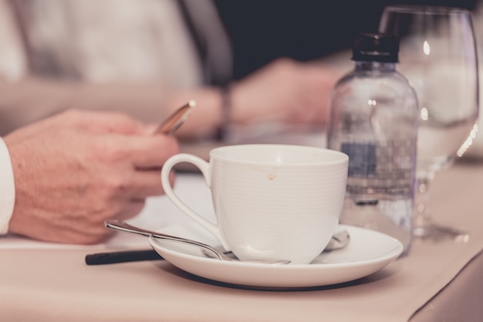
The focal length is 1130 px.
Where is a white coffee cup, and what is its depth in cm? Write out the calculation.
Position in the image: (269, 198)
Endpoints: (163, 186), (340, 206)
Span in the image = sqrt((340 - 163)^2 + (206 - 186)^2) = 178 px
Physical span ≈ 10.9 cm
Distance = focal length * physical span / span in the image = 1130 * 10.9 / 178 = 69.2 cm
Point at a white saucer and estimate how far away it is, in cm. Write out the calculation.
Position in the image: (290, 276)
Endpoints: (160, 255), (396, 257)
Span in the image = sqrt((396 - 160)^2 + (257 - 255)^2) = 236 px
Physical span ≈ 14.0 cm
Distance = focal length * physical span / span in the image = 1130 * 14.0 / 236 = 67.0 cm
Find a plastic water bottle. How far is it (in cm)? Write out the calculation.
Position in the image: (376, 138)
Endpoints: (369, 33), (403, 252)
Span in the image = sqrt((403 - 369)^2 + (252 - 33)^2) = 222 px
Physical span ≈ 15.9 cm
Distance = focal length * physical span / span in the image = 1130 * 15.9 / 222 = 80.9 cm
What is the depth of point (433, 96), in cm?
89.7
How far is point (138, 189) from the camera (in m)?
0.823
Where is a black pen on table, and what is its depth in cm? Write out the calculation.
Position in the image: (122, 256)
Endpoints: (86, 259), (160, 255)
Span in the image = sqrt((160 - 86)^2 + (259 - 255)^2) = 74 px
Physical span ≈ 4.8 cm
Distance = focal length * physical span / span in the image = 1130 * 4.8 / 74 = 73.3 cm
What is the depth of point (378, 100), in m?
0.821
